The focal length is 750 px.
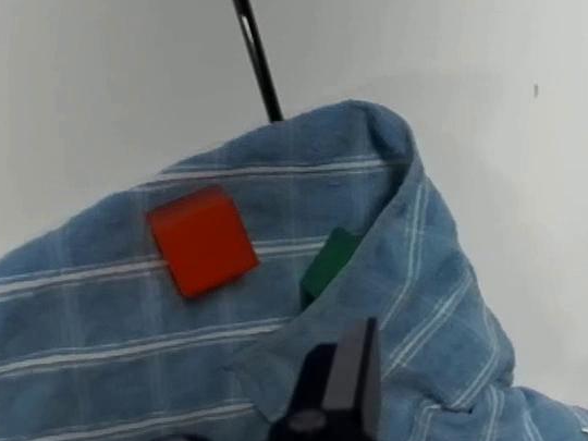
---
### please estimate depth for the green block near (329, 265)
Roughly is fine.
0.54 meters

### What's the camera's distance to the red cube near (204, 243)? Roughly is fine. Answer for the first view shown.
0.48 meters

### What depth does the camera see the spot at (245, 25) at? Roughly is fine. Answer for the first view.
0.51 meters

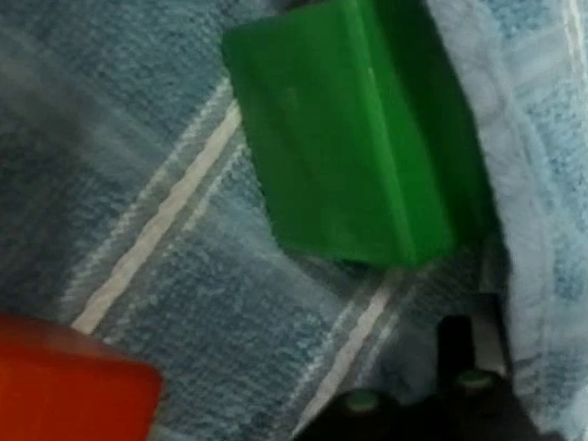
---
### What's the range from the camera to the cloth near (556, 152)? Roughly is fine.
0.14 meters

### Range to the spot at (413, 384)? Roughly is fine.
0.20 meters

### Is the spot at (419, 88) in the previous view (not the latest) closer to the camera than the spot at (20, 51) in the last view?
no

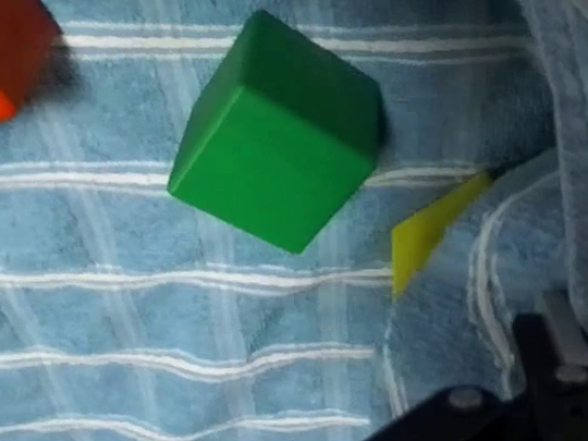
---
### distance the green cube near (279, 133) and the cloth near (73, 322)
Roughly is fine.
0.19 meters

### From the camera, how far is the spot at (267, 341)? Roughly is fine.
0.37 meters

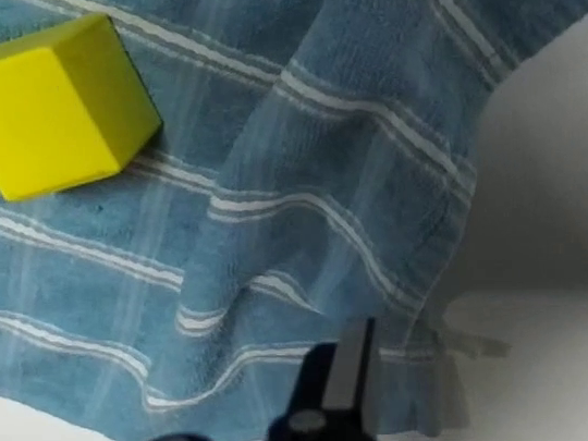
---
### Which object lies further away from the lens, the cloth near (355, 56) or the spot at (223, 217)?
the spot at (223, 217)

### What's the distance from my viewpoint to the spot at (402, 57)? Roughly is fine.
0.26 meters

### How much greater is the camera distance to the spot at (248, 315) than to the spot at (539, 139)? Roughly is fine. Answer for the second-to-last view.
0.09 meters

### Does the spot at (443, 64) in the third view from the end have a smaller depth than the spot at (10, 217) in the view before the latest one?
yes

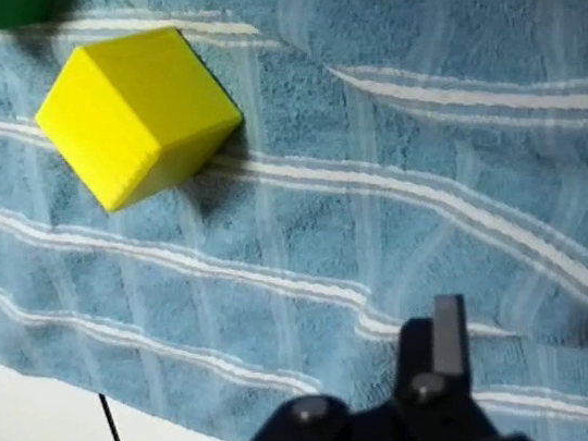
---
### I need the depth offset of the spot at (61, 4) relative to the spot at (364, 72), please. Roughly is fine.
0.11 meters

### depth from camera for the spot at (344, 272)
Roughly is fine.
0.32 meters

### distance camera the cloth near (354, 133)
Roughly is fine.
0.29 meters

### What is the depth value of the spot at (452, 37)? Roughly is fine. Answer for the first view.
0.54 meters

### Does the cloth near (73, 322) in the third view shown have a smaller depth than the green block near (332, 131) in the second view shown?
no

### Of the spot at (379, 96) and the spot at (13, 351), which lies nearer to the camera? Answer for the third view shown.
the spot at (379, 96)

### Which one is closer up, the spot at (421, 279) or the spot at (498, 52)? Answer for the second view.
the spot at (498, 52)

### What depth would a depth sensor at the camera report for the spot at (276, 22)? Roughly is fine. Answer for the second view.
0.15 meters

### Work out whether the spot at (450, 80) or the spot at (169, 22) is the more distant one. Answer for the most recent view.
the spot at (169, 22)

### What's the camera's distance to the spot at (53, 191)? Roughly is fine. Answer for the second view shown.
0.15 meters

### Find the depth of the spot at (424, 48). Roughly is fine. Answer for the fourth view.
0.27 meters

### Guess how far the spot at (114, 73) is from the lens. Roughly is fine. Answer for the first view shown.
0.50 meters

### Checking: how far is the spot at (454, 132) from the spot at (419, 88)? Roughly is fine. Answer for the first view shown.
0.04 meters

